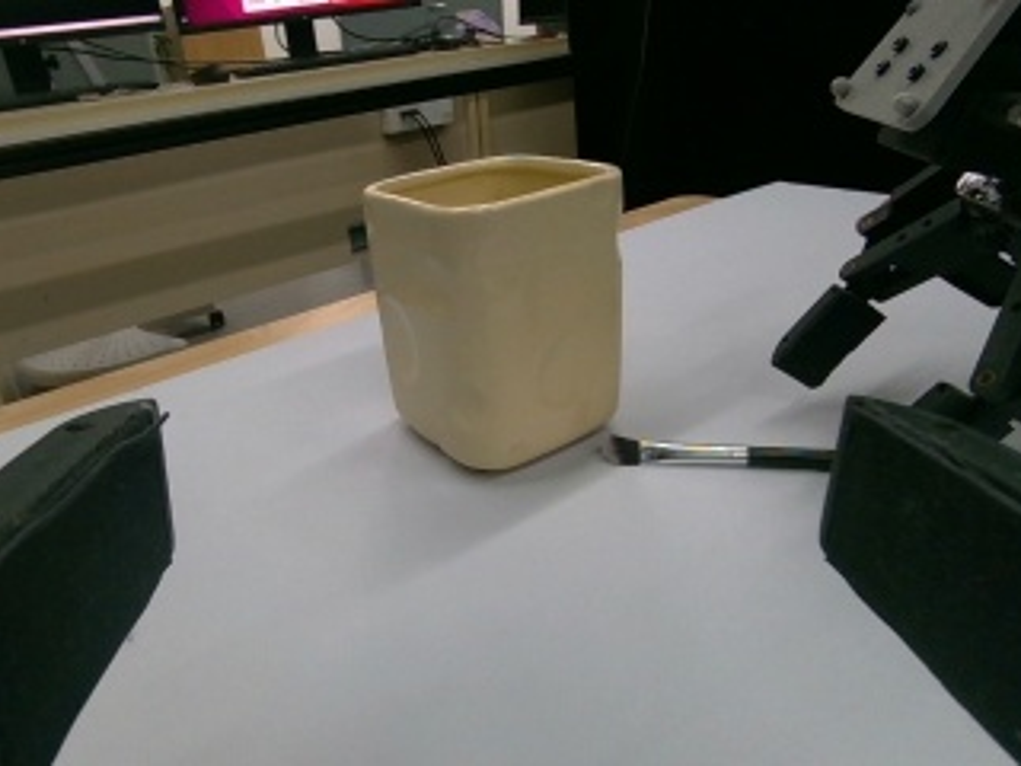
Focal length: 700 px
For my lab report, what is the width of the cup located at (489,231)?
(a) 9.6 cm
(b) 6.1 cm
(a) 9.6 cm
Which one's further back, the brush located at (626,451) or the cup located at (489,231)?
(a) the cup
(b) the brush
(b) the brush
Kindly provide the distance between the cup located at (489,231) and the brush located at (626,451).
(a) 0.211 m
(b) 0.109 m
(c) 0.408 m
(b) 0.109 m
